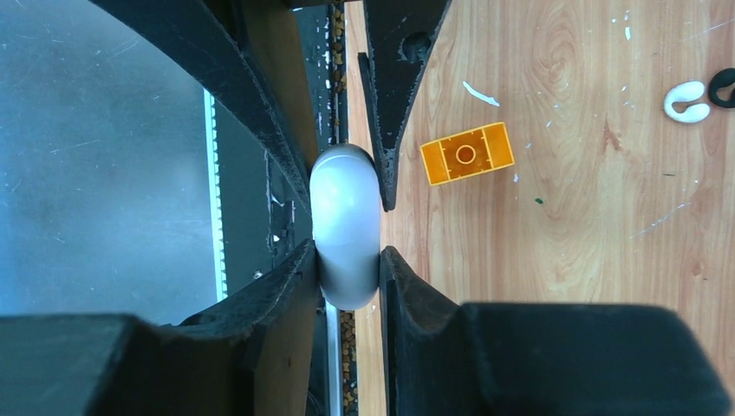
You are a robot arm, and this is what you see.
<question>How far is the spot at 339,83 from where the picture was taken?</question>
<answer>about 32.4 cm</answer>
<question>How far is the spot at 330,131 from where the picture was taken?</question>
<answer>about 33.1 cm</answer>
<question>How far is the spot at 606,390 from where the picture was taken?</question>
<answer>about 2.9 cm</answer>
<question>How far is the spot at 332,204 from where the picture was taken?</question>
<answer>about 12.1 cm</answer>
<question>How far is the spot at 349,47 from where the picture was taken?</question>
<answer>about 31.7 cm</answer>
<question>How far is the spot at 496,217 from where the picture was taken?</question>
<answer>about 29.9 cm</answer>
